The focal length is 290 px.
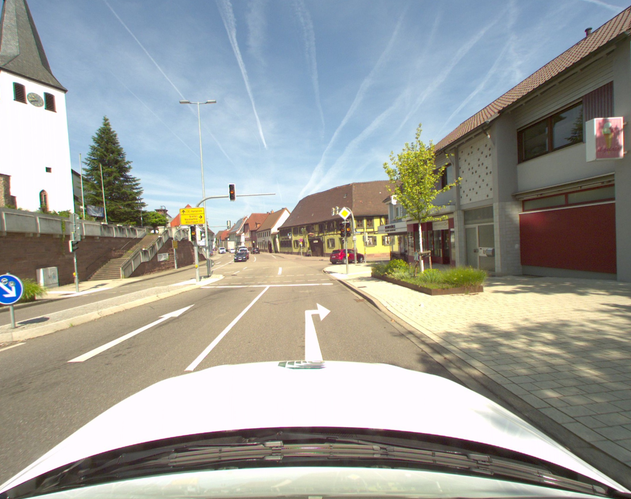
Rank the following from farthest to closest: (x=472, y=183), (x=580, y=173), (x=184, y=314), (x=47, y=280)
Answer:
(x=47, y=280), (x=472, y=183), (x=580, y=173), (x=184, y=314)

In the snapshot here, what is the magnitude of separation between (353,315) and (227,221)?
32979mm

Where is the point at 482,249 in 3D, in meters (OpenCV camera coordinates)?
(7.08, -0.01, 12.84)

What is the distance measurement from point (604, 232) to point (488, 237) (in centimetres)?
389

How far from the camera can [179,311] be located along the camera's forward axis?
26.0 feet

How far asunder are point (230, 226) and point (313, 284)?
25850 millimetres

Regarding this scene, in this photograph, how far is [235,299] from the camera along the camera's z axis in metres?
9.73

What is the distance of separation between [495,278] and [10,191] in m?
32.7

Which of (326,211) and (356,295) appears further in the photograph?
(326,211)

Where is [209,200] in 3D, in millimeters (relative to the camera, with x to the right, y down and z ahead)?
(-6705, -3052, 17678)

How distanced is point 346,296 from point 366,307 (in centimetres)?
204

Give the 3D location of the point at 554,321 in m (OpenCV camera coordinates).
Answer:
(4.20, 1.25, 5.38)

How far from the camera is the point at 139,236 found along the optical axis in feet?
105

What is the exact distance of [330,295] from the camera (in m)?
10.1

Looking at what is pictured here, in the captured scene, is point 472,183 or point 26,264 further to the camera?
point 26,264

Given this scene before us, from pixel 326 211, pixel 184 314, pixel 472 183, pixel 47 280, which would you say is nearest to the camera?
pixel 184 314

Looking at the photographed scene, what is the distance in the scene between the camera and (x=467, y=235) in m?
14.1

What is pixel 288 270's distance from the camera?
25253 mm

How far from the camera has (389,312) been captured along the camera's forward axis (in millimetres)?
7142

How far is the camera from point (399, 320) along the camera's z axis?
20.8 ft

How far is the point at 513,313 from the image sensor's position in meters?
6.13

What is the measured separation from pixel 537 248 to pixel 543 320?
6626 millimetres
